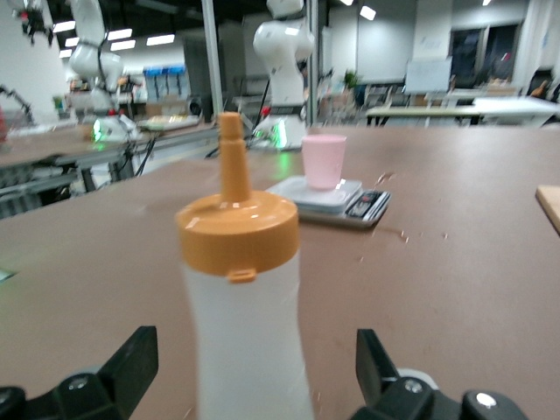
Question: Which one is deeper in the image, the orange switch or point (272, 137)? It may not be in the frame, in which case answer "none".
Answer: none

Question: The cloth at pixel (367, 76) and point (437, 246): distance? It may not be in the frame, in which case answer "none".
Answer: none

Question: Give the pixel coordinates of a bottle. It may not be in the frame, in which case answer "none".
Answer: (246, 298)

